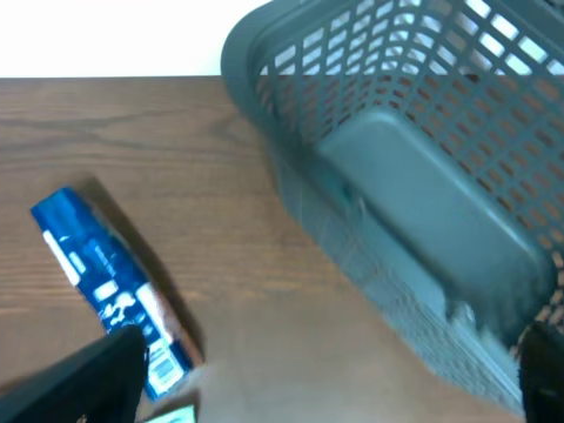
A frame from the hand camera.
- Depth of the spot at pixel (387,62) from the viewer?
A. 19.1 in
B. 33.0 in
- A
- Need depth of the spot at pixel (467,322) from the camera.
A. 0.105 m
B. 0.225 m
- B
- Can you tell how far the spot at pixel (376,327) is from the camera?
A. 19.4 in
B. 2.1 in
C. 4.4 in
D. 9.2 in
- A
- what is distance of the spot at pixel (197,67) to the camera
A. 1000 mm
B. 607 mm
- B
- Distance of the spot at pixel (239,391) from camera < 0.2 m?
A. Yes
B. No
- B
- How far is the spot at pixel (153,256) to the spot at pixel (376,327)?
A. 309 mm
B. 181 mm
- A
